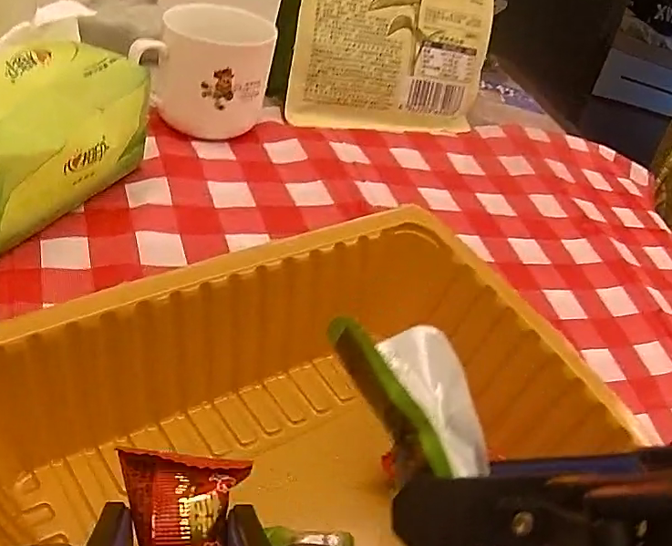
Input: Compute the norm of the vector from the yellow plastic tray at 201,315 to the green tissue box at 18,142.
Output: 14.1 centimeters
Input: The yellow plastic tray at 201,315 is how far from the camera?
Output: 29.1 centimeters
Input: Which object, the red snack packet at 187,520 or the white mug at 214,69, has more distance to the camera?
Output: the white mug
